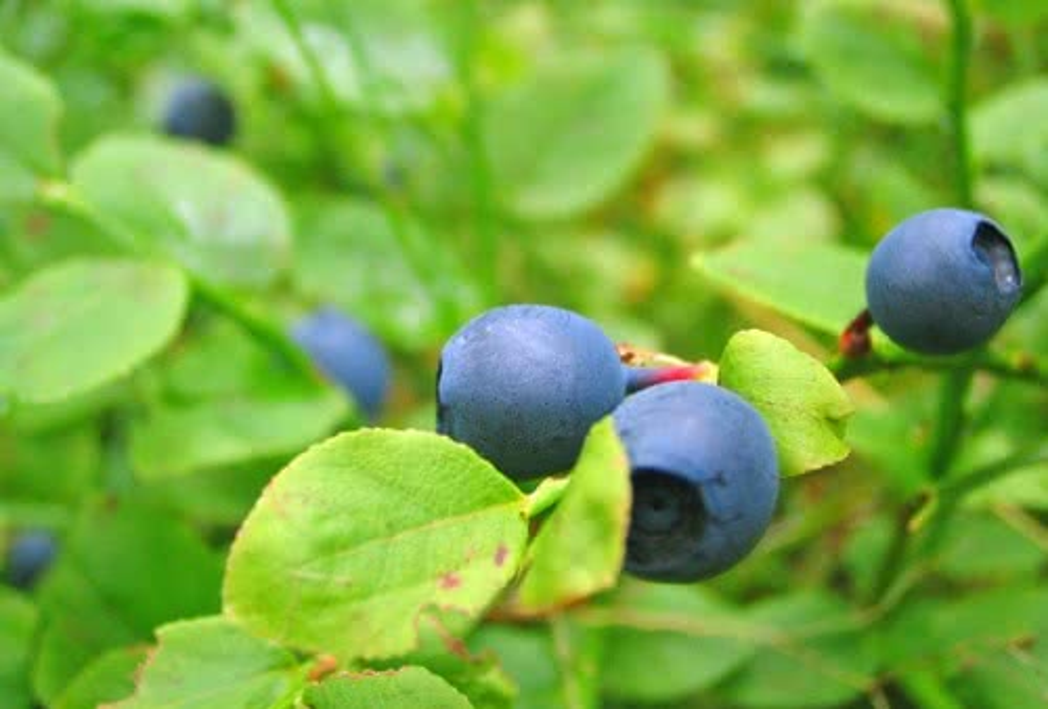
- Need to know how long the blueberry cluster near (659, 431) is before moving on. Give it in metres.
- Approximately 0.015 metres
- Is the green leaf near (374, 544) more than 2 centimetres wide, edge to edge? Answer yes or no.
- No
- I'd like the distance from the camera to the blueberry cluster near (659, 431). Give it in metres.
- Approximately 0.075 metres
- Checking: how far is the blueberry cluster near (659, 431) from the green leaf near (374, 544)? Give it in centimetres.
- Approximately 1.3 centimetres
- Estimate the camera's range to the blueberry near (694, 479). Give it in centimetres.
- Approximately 7.4 centimetres
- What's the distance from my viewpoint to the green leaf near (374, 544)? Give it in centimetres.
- Approximately 7.8 centimetres
